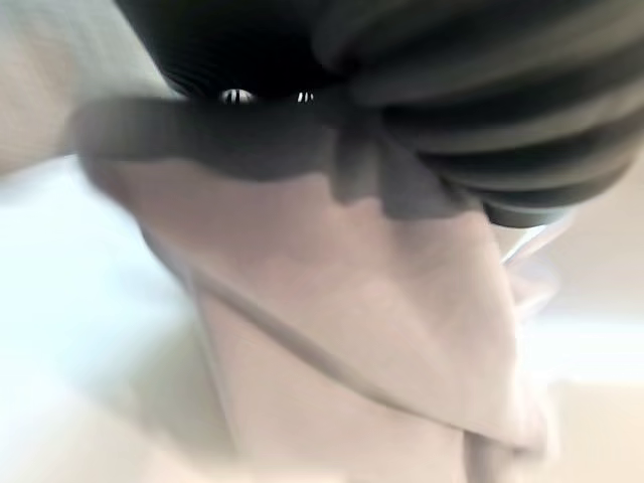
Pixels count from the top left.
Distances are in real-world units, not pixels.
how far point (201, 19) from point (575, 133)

3.7 in

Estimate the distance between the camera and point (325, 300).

3.9 in

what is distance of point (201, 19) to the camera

3.2 in

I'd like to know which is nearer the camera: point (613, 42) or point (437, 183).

point (613, 42)

